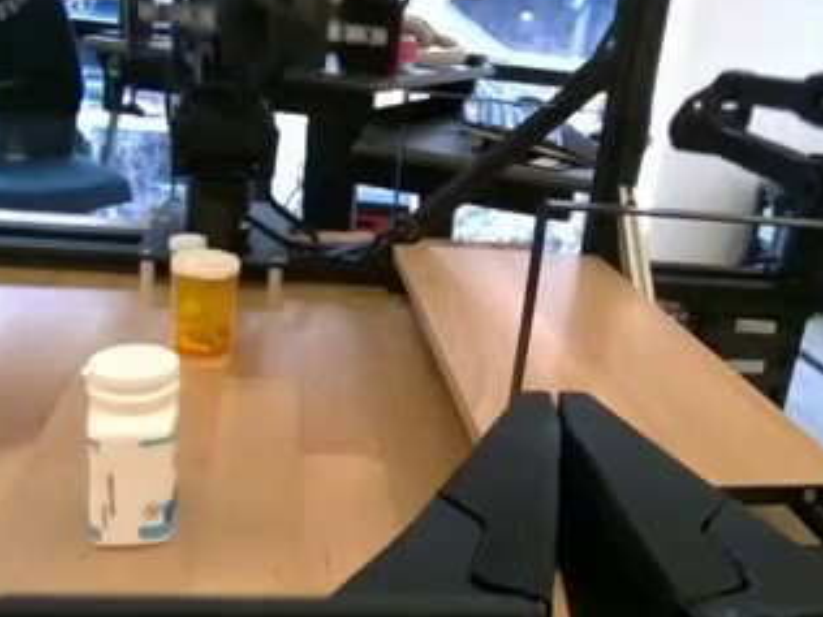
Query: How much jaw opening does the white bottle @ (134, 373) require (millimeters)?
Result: Looks like 36 mm.
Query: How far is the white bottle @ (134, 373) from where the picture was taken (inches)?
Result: 14.5 in from the camera.
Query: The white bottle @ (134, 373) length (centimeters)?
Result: I'd say 9.1 cm.
